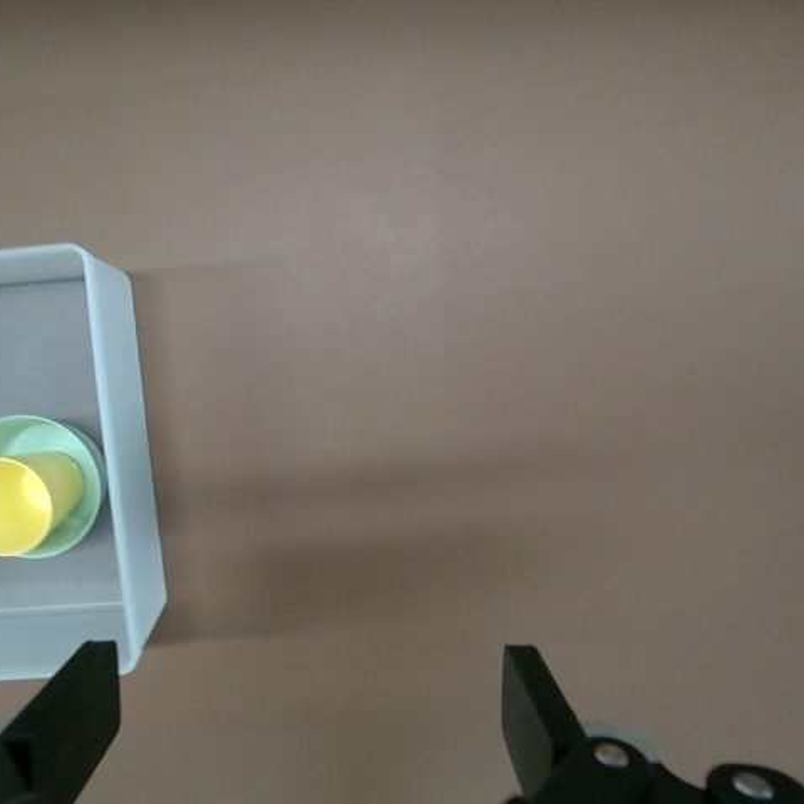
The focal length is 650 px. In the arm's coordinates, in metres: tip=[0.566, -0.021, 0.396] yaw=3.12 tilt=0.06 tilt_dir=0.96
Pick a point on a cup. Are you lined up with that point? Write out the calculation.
Cup: at (9, 501)
Going straight down, the gripper lands at: (360, 415)
Offset right in the picture: about -0.269 m
Offset up in the picture: about -0.051 m
Picture right, in the arm's axes = (cos(yaw), sin(yaw)) = (cos(3.12), sin(3.12)) = (-1.000, 0.022)
Picture up, in the arm's axes = (-sin(yaw), cos(yaw)) = (-0.022, -1.000)
Move = offset right * picture right + offset up * picture up = -0.269 * (-1.000, 0.022) + (-0.051) * (-0.022, -1.000) = (0.270, 0.045) m
Target = tip + move = (0.566, -0.021) + (0.270, 0.045) = (0.836, 0.024) m
Length of the move = sqrt(0.270^2 + 0.045^2) = 0.274 m
Lined up (within 0.02 m)? 0.274 >= 0.02, so no
